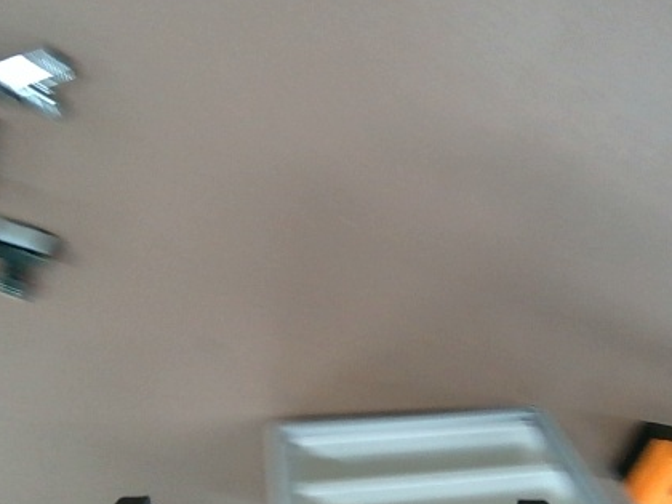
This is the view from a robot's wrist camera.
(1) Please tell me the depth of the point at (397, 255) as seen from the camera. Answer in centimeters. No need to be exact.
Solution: 56cm
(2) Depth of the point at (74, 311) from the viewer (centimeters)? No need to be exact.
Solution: 55cm
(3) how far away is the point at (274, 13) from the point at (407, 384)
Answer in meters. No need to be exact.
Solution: 0.36m
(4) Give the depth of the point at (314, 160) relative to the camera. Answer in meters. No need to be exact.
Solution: 0.52m
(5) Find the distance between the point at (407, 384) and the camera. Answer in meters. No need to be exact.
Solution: 0.62m
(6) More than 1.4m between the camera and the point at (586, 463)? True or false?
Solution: false
